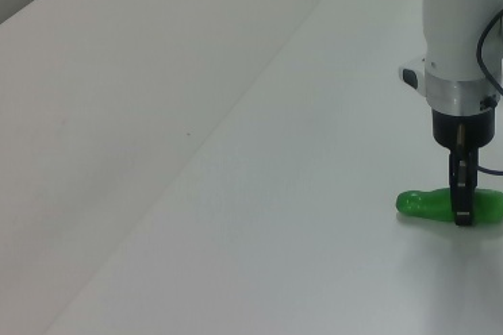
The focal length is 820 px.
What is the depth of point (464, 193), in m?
0.98
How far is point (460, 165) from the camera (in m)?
0.99
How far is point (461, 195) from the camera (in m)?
0.98
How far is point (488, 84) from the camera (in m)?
0.92
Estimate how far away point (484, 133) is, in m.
0.97
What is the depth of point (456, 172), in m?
0.99
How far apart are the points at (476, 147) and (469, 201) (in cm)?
6.8
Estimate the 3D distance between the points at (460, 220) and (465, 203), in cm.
4.4
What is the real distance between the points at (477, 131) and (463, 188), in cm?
7.0
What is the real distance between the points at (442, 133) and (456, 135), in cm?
1.7
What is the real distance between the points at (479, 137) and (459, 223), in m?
0.14
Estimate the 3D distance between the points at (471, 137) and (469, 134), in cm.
0.4
